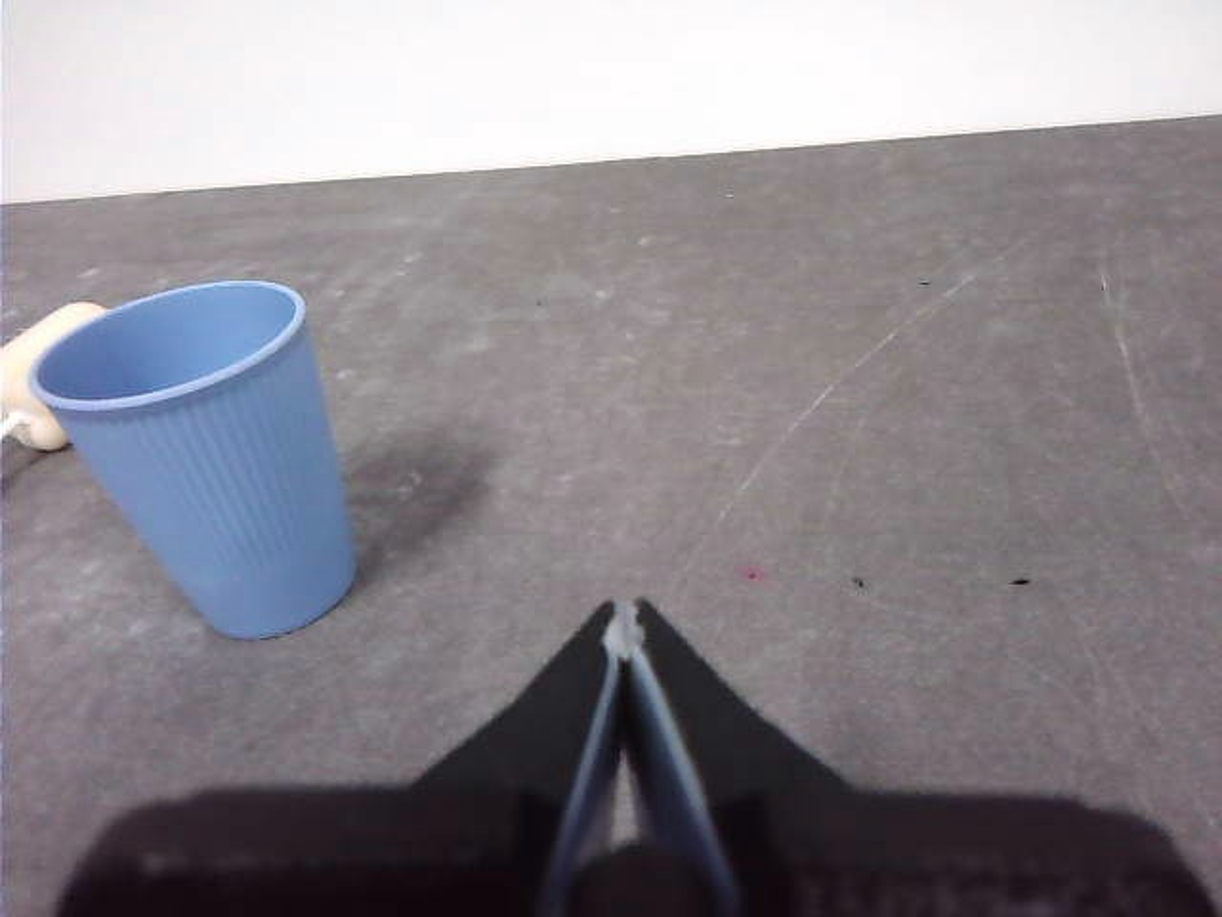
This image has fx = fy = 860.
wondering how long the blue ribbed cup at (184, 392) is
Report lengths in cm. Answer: About 12.1 centimeters.
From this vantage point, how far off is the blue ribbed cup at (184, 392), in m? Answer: About 0.243 meters.
